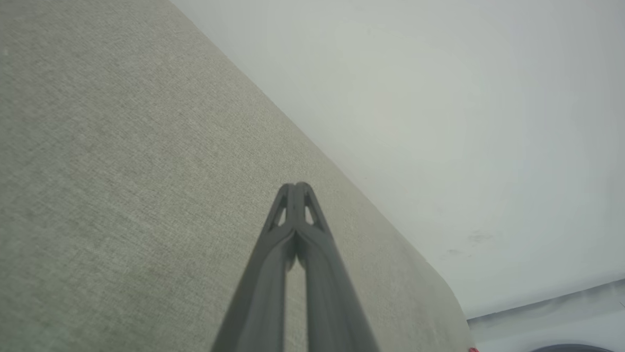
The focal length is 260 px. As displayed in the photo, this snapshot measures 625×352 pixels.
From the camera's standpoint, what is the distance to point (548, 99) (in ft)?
1.826

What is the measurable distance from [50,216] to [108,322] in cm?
6.2

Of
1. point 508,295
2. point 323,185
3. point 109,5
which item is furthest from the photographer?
point 508,295

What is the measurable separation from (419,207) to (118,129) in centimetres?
75.1

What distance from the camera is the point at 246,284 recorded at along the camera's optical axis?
2.51 inches

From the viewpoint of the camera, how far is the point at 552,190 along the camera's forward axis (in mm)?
701

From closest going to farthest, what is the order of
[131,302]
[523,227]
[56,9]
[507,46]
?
[131,302]
[56,9]
[507,46]
[523,227]

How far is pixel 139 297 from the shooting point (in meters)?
0.142

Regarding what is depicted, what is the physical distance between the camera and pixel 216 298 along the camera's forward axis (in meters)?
0.174

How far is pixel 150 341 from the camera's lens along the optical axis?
13.8 cm

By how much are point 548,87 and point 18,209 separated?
2.627 feet

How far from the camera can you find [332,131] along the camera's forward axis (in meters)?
0.639

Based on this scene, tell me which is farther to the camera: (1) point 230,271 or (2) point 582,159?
(2) point 582,159

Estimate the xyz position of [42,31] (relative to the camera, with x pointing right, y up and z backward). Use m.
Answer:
(-0.193, 0.103, -0.169)

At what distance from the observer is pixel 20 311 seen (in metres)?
0.105

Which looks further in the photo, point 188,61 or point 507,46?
point 507,46

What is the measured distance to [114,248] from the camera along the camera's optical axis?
0.469ft

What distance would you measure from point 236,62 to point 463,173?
2.042 feet

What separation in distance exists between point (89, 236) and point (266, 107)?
28.4 centimetres

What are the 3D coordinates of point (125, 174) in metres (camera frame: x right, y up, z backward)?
(-0.123, 0.001, -0.167)

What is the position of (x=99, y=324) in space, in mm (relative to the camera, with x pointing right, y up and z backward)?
(-107, -74, -125)

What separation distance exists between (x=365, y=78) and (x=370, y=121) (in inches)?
4.09

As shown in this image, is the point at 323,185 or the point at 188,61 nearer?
the point at 188,61
